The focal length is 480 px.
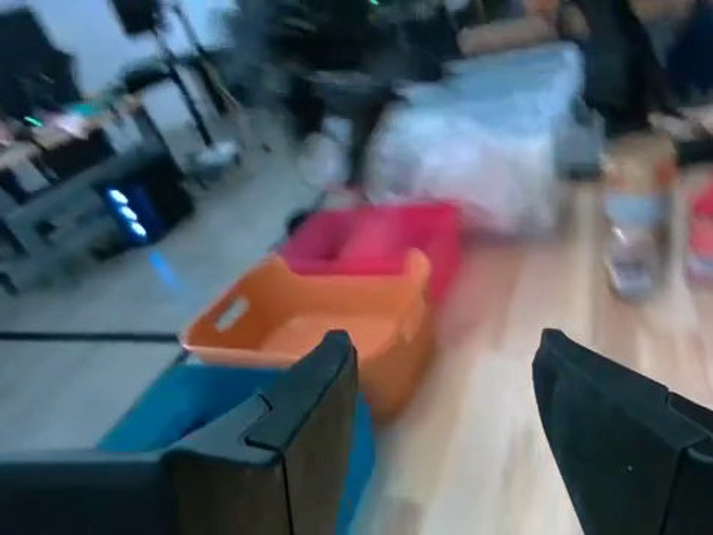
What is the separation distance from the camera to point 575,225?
0.539 metres

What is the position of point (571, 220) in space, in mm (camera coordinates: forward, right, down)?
(549, 254, -55)

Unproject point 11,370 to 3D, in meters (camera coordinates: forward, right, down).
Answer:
(2.605, -1.761, 0.531)

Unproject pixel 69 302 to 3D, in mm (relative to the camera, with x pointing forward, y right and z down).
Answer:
(3160, -1790, 220)

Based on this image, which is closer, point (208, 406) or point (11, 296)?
point (208, 406)

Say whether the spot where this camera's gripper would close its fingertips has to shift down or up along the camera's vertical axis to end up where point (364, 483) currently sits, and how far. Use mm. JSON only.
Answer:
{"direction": "down", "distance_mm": 134}

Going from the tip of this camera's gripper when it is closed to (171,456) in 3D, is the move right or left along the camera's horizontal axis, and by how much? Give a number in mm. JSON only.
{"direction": "left", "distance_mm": 34}

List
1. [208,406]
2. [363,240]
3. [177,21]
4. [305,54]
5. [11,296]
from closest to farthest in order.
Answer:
[305,54] < [208,406] < [363,240] < [11,296] < [177,21]

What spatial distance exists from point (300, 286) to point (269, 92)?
0.709 ft

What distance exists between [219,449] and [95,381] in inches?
99.67

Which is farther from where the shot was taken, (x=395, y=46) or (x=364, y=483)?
(x=364, y=483)

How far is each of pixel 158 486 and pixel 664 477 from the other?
0.192 feet

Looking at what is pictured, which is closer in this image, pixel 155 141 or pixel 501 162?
pixel 501 162

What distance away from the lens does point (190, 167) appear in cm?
435.2

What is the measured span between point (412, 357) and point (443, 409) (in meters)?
0.048

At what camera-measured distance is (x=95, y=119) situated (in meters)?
3.482

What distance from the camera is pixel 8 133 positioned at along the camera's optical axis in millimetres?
3148

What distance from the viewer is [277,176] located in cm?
417.6

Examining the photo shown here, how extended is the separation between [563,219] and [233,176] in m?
4.254

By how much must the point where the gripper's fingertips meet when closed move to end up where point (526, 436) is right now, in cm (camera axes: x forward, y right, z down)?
(22.4, 10.1, 10.0)

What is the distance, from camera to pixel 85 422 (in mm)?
2018

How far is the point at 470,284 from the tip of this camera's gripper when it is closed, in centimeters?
41.1

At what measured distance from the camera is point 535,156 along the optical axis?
1.576ft

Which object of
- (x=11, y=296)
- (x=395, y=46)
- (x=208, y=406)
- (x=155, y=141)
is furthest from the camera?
(x=155, y=141)

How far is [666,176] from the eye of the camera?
390 millimetres

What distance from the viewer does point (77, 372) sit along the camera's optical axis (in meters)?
2.376

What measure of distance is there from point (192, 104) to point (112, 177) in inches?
57.57
